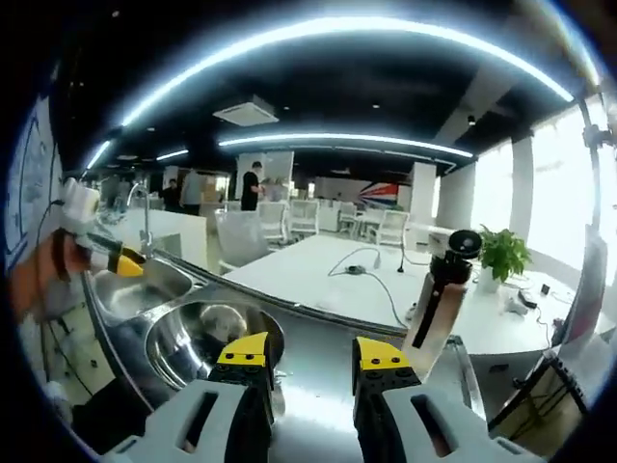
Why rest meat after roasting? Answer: Resting lets the juices settle so less runs out when it's cut.
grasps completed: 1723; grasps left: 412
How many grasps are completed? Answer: 1723 grasps
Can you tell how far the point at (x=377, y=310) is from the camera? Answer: 58.5 cm.
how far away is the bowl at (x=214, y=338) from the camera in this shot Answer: 25.5 cm.
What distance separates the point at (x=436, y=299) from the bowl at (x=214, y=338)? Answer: 33.2 cm.
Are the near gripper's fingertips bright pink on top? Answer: No, they're yellow and black.
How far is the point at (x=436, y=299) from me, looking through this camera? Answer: 24.9 cm.
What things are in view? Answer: Gripper, metal basin, tables, chairs, plant, people, lights
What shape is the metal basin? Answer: The metal basin is round with a curved inside.
